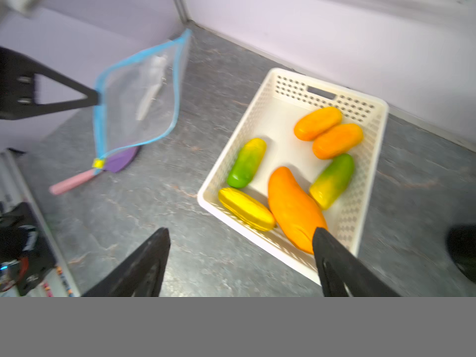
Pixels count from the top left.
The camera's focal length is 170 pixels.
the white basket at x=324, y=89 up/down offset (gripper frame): 2.3cm up
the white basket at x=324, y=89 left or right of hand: Right
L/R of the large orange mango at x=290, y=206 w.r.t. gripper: Right
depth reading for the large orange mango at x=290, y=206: 29.7cm
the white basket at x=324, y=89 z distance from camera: 37.8cm
